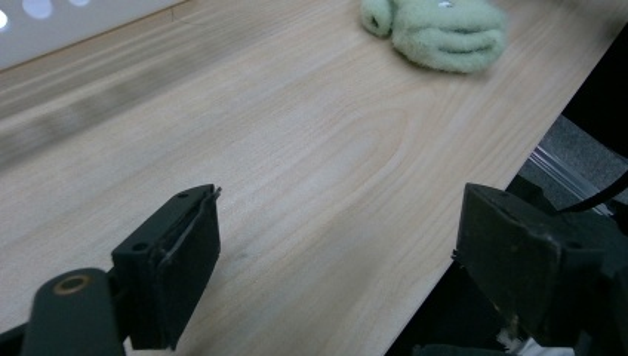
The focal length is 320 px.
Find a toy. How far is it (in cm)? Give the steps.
Position in the image: (448, 31)
Edge pixels: (378, 36), (505, 36)
Size in the image = 505 - 378 = 127 px
Real size: about 7.2 cm
Distance from the camera = focal length * real size / size in the image = 320 * 7.2 / 127 = 18.1 cm
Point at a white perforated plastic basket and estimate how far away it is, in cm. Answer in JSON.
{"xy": [45, 25], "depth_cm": 12.6}
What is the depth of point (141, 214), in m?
0.11
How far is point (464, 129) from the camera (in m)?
0.17
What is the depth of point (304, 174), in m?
0.14
